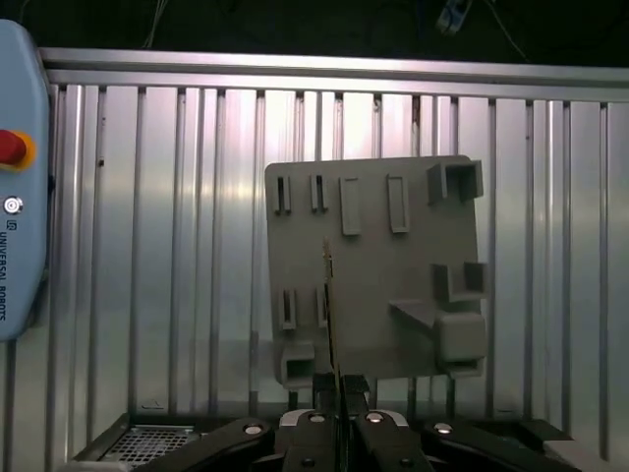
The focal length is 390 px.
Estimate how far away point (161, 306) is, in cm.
38.3
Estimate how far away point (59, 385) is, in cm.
37.8
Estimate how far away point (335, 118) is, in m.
0.397
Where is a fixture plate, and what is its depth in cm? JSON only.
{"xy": [374, 266], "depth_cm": 38.1}
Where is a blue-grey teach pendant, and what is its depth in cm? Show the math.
Location: (19, 197)
Endpoints: (25, 29), (25, 328)
Size in the image = 328 - 29 = 299 px
Physical size ~ 27.7 cm
Distance = focal length * physical size / size in the image = 390 * 27.7 / 299 = 36.1 cm
